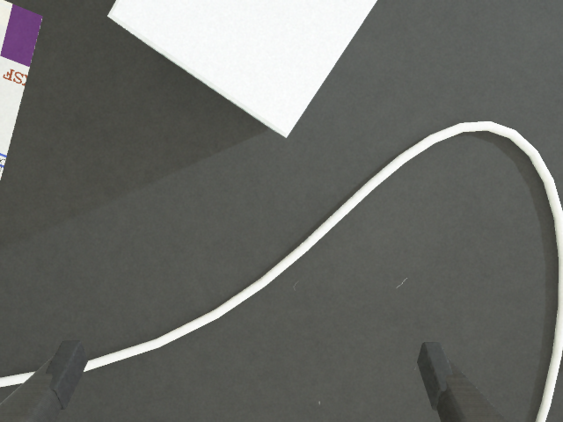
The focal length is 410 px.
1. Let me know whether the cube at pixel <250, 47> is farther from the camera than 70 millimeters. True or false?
True.
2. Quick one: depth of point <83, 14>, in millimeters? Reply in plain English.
In camera coordinates, point <83, 14> has a depth of 168 millimeters.
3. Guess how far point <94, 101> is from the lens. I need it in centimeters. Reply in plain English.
Point <94, 101> appears at a camera distance of 17.6 centimeters.
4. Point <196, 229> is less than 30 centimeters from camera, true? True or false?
True.
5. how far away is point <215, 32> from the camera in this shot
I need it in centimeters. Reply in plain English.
The distance between the lens and point <215, 32> is 11.8 centimeters.
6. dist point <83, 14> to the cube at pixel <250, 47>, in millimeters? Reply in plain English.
In the real scene, point <83, 14> and the cube at pixel <250, 47> are separated by 92 millimeters, point to point.
